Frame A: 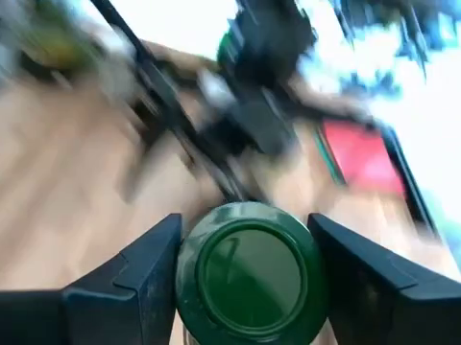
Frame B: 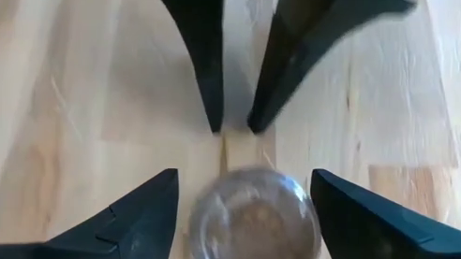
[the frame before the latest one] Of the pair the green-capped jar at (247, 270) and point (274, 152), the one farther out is point (274, 152).
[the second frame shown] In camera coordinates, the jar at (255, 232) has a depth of 3.6 in.
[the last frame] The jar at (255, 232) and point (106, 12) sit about 5.8 in from each other.
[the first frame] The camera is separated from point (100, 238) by 14.5 in.
